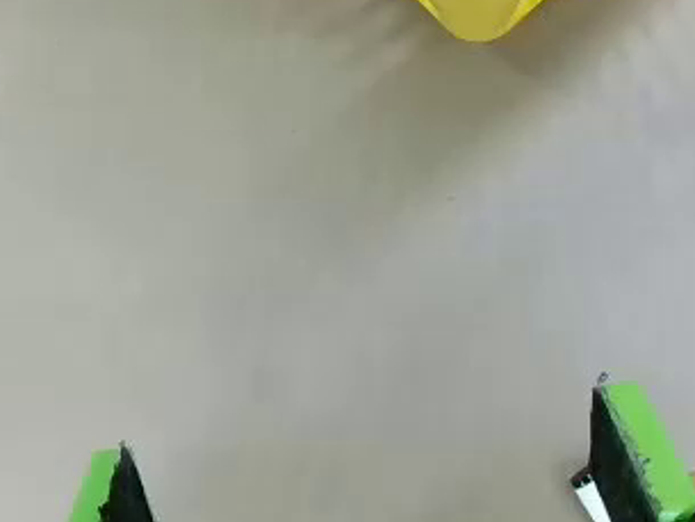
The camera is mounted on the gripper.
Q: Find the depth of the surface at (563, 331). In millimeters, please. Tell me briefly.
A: Roughly 239 mm.
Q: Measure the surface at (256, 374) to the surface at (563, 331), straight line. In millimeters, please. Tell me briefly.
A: My estimate is 94 mm.
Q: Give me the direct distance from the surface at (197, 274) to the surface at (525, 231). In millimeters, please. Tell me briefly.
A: I'd say 102 mm.
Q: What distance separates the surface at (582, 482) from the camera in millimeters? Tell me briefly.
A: 234 mm, roughly.
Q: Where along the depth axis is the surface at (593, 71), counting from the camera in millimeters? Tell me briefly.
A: Depth: 238 mm.
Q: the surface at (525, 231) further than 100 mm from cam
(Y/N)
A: Y.
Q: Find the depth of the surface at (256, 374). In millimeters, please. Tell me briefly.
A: Its depth is about 252 mm.
